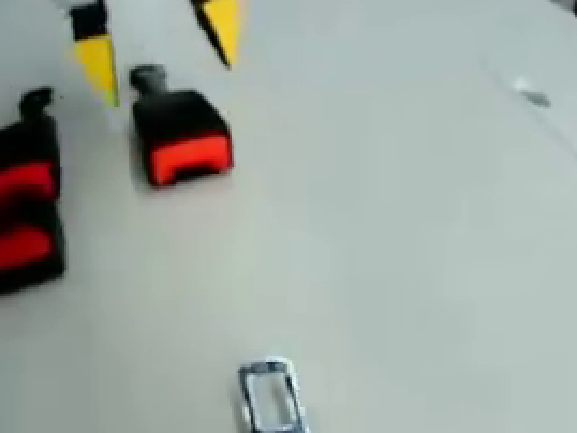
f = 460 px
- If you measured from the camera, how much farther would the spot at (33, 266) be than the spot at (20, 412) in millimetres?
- 33 mm
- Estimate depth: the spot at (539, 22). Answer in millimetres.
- 677 mm
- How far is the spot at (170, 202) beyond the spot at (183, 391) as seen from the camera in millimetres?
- 74 mm
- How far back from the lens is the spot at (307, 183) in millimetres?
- 270 mm
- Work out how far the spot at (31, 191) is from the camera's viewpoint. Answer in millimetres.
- 217 mm
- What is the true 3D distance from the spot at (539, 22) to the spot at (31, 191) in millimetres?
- 824 mm
